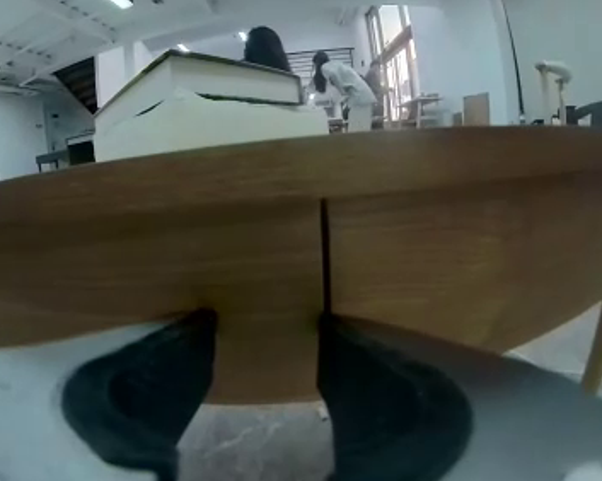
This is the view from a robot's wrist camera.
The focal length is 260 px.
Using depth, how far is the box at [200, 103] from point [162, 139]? ~3.8 cm.
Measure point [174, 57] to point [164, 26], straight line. ~466.6 cm.
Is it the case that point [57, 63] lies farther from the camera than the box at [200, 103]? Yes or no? Yes.
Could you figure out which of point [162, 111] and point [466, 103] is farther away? Point [466, 103].
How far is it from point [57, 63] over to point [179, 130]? ~596.4 cm.
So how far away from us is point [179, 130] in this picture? ~15.3 cm.
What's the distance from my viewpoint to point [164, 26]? ~283.8 cm.
